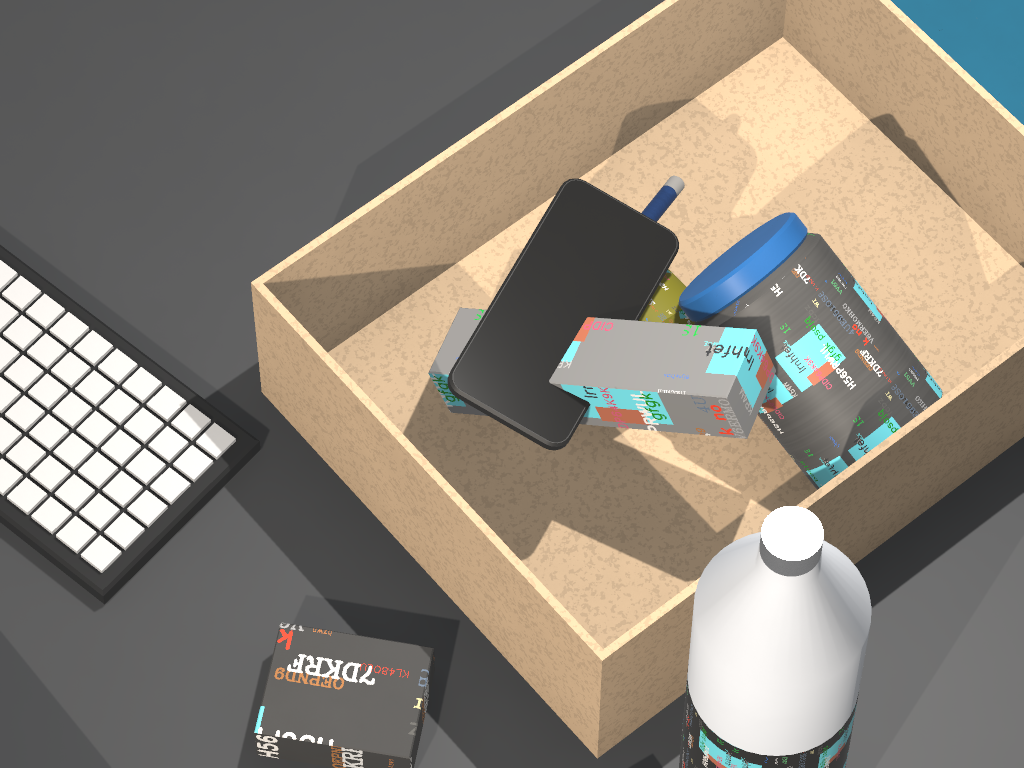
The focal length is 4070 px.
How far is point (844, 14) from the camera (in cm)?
238.5
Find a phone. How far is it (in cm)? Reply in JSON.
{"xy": [552, 305], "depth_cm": 225.6}
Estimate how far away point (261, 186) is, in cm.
241.6
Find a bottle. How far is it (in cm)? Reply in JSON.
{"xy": [775, 651], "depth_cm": 198.1}
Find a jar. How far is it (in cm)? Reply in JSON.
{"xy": [814, 346], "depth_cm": 222.9}
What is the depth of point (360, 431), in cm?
223.6
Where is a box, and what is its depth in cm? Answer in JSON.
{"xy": [344, 699], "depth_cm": 221.4}
